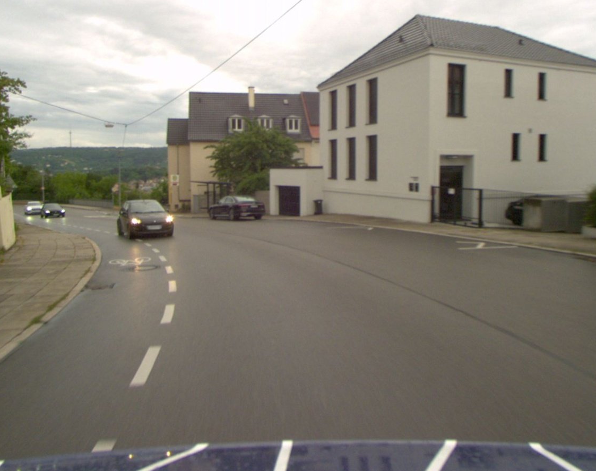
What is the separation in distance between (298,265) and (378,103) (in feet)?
50.9

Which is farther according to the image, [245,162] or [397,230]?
[245,162]

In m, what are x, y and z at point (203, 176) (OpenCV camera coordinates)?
(-8.76, -5.53, 44.35)

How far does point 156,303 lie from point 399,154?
56.5 feet

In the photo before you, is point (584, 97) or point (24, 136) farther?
point (584, 97)

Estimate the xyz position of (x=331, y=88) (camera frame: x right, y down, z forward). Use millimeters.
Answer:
(1994, -8787, 28360)

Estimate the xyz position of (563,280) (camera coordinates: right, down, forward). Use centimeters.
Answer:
(486, 79, 901)

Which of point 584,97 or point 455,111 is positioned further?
point 584,97

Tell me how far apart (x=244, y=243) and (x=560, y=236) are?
11449 mm

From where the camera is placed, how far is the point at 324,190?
29.9 metres

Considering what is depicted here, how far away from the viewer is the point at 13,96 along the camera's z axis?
16.6 meters

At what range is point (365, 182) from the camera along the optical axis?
2560cm

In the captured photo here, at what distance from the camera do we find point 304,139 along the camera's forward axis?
148 ft

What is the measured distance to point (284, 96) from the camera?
50492 millimetres

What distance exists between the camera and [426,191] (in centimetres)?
2113

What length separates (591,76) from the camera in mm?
24100

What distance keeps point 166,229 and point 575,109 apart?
809 inches

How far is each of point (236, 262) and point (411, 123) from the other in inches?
520

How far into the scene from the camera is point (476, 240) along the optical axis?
15.7 meters

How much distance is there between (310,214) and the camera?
98.2ft

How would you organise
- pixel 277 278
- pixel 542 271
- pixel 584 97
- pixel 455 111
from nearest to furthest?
1. pixel 277 278
2. pixel 542 271
3. pixel 455 111
4. pixel 584 97

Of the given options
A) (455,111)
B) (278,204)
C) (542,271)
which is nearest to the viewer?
(542,271)

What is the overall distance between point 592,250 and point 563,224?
7032 mm
